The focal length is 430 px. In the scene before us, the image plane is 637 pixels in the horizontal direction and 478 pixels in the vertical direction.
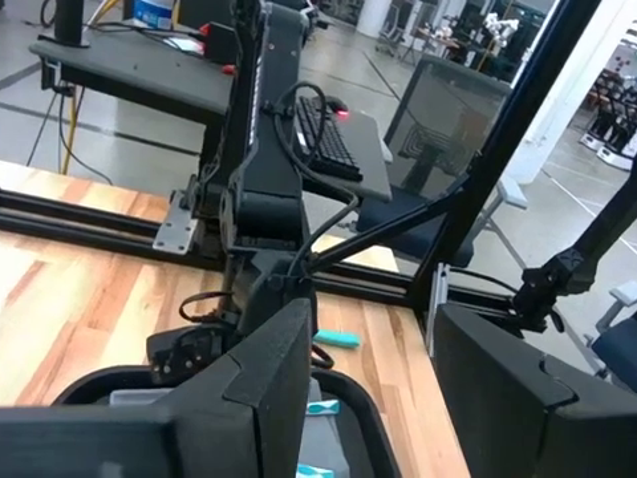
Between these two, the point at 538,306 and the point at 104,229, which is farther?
the point at 538,306

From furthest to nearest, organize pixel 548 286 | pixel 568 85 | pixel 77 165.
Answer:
pixel 568 85
pixel 77 165
pixel 548 286

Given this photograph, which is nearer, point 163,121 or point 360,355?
point 360,355

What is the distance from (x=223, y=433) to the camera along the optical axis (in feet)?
0.147

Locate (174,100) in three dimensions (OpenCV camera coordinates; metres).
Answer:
(-0.287, -0.277, 0.869)

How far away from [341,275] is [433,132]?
139.2cm

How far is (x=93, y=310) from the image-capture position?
21.63 inches

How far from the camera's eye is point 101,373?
0.458m

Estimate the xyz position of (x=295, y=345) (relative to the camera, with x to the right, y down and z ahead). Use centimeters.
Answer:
(-0.4, 2.0, 8.0)

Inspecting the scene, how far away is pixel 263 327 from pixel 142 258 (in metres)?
0.620

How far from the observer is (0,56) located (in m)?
3.079

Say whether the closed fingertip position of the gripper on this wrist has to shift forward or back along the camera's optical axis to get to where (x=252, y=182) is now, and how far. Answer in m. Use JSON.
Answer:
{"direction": "forward", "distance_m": 0.282}

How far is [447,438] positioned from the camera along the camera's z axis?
0.547 meters

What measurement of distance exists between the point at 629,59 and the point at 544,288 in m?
4.988

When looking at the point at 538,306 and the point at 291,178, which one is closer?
the point at 291,178

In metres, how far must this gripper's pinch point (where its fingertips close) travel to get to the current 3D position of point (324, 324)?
0.557

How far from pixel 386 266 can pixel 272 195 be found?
0.474 metres

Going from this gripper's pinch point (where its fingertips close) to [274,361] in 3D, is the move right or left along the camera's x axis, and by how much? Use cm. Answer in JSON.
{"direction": "left", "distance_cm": 2.2}

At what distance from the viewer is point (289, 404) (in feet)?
0.251

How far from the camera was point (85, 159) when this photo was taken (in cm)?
240.1

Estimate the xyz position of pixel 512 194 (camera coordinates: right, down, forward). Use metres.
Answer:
(0.773, -0.177, 1.676)

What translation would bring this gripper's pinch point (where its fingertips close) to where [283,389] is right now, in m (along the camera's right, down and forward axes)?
(-0.020, 0.005, -0.039)

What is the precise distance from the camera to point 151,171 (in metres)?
2.512

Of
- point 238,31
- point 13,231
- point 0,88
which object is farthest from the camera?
point 0,88

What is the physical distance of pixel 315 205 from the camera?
215.0cm

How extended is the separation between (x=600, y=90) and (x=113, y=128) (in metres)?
4.956

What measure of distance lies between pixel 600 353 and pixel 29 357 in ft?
6.798
